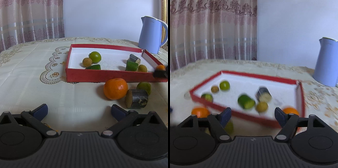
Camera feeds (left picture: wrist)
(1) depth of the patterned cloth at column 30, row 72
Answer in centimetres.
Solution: Around 24.1 cm.
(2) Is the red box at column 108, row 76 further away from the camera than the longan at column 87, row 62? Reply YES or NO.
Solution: NO
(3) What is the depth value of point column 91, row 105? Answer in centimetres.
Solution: Roughly 16.2 cm from the viewpoint.
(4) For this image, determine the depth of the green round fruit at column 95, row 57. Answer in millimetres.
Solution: Its depth is about 265 mm.
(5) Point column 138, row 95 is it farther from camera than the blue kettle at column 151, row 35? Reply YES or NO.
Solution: NO
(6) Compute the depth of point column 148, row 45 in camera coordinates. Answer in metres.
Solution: It's 0.461 m away.
